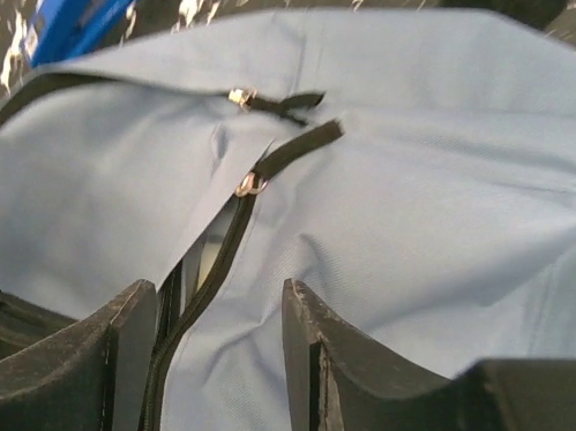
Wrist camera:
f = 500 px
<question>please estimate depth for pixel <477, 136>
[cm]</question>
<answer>23.2 cm</answer>
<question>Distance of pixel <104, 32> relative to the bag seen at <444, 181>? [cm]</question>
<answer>31.7 cm</answer>
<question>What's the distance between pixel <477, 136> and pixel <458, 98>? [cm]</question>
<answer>2.6 cm</answer>
